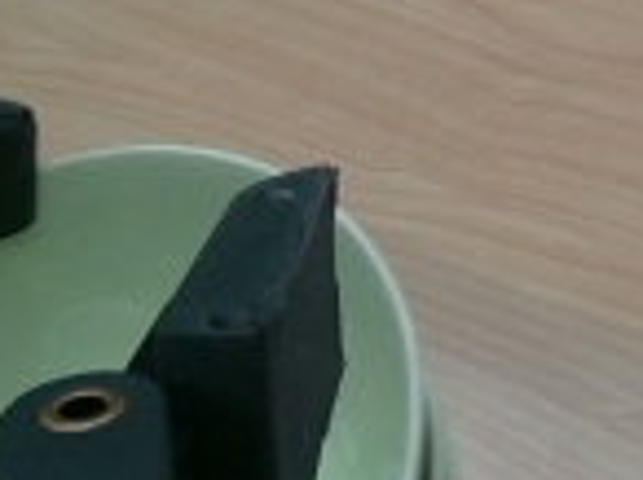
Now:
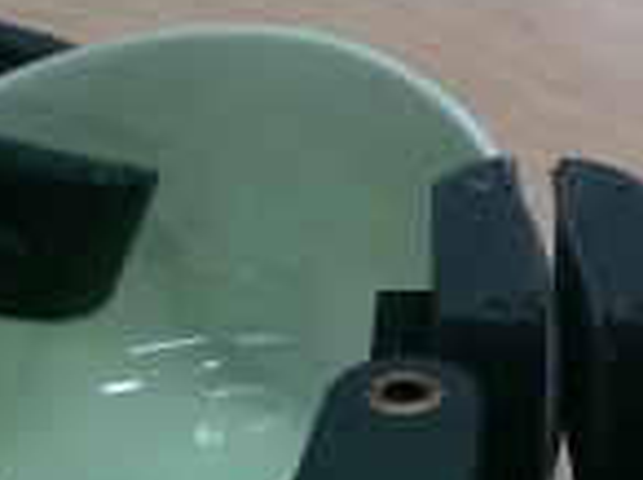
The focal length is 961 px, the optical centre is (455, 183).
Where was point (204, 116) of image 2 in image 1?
[138, 201]
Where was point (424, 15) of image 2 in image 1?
[396, 16]
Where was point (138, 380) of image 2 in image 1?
hidden
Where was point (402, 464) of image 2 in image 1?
on the gripper
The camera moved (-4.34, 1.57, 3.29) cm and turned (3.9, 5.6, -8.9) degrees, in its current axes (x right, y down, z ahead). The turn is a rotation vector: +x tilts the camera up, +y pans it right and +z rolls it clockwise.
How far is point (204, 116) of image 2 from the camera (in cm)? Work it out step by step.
Match in image 1: (138, 201)
Lens distortion: small
Without the rotation = (138, 201) rotated by (-3.9, -5.6, 8.9) degrees = (26, 210)
Disparity in x = 26 − 204 = -178 px
Pixels from centre = 26 − 455 = -429 px
Depth = (focal length × move right − pixels from centre × move ahead) / disparity = (961 × (-4.34) − (-429) × 3.29) / (-178) = (-4170.74 − (-1411.41)) / (-178) = -2759.33 / (-178) = 15.5 cm
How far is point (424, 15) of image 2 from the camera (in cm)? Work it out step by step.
Match in image 1: (396, 16)
Lens distortion: small
Without the rotation = (396, 16) rotated by (-3.9, -5.6, 8.9) degrees = (324, 67)
Disparity in x = 324 − 424 = -100 px
Pixels from centre = 324 − 455 = -131 px
Depth = (focal length × move right − pixels from centre × move ahead) / disparity = (961 × (-4.34) − (-131) × 3.29) / (-100) = (-4170.74 − (-430.99)) / (-100) = -3739.75 / (-100) = 37.4 cm
